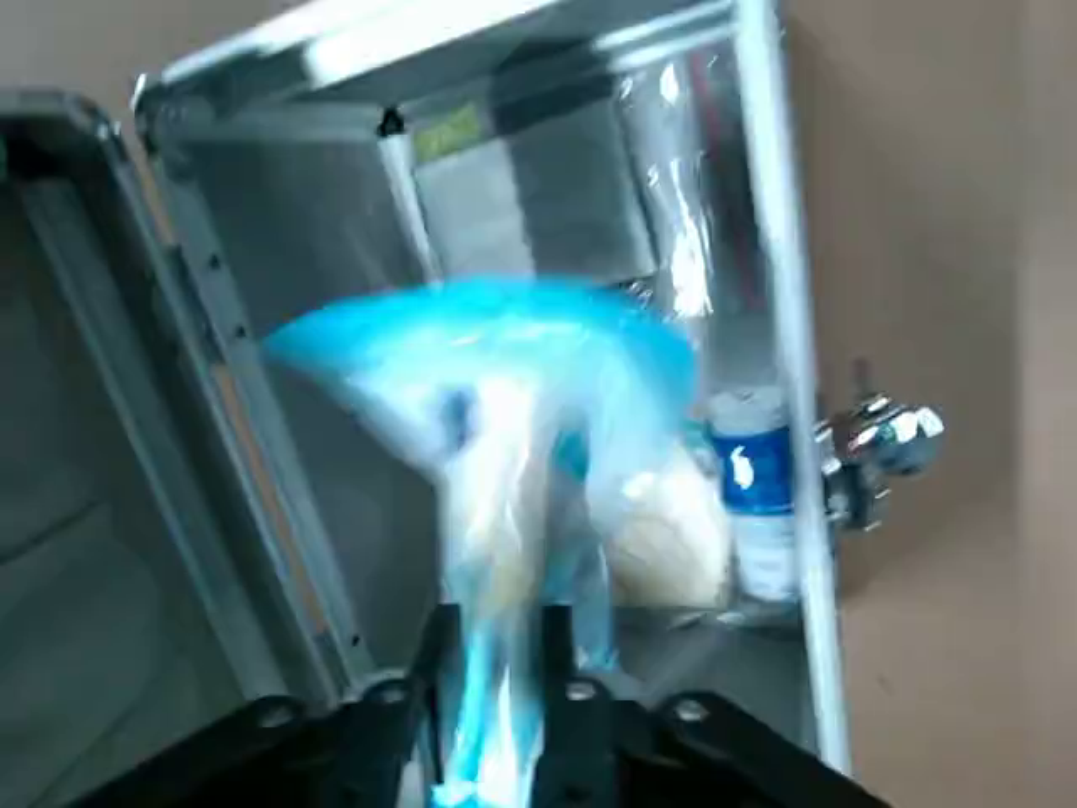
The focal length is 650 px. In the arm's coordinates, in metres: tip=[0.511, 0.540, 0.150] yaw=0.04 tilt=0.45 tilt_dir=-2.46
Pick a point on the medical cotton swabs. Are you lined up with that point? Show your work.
Medical cotton swabs: at (490, 364)
Going straight down, the gripper lands at: (504, 635)
Gap right in the picture ≈ -0.011 m
Gap up in the picture ≈ 0.060 m
Picture right, in the arm's axes = (cos(yaw), sin(yaw)) = (cos(0.04), sin(0.04)) = (0.999, 0.040)
Picture up, in the arm's axes = (-sin(yaw), cos(yaw)) = (-0.040, 0.999)
Move = gap right × picture right + gap up × picture up = -0.011 × (0.999, 0.040) + 0.060 × (-0.040, 0.999) = (-0.013, 0.059) m
Goal = tip + move = (0.511, 0.540) + (-0.013, 0.059) = (0.498, 0.599) m
Length of the move = √((-0.013)² + 0.059²) = 0.060 m
Lined up (within 0.02 m)? 0.060 ≥ 0.02, so no
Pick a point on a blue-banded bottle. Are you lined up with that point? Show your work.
Blue-banded bottle: at (756, 489)
Going straight down, the gripper lands at: (504, 635)
Gap right in the picture ≈ 0.051 m
Gap up in the picture ≈ -0.006 m (measured in the arm's xy plane; from this camera angle, the point appears above the landing spot)
Picture right, in the arm's axes = (cos(yaw), sin(yaw)) = (cos(0.04), sin(0.04)) = (0.999, 0.040)
Picture up, in the arm's axes = (-sin(yaw), cos(yaw)) = (-0.040, 0.999)
Move = gap right × picture right + gap up × picture up = 0.051 × (0.999, 0.040) + (-0.006) × (-0.040, 0.999) = (0.051, -0.004) m
Goal = tip + move = (0.511, 0.540) + (0.051, -0.004) = (0.562, 0.536) m
Length of the move = √(0.051² + (-0.004)²) = 0.051 m
Lined up (within 0.02 m)? 0.051 ≥ 0.02, so no
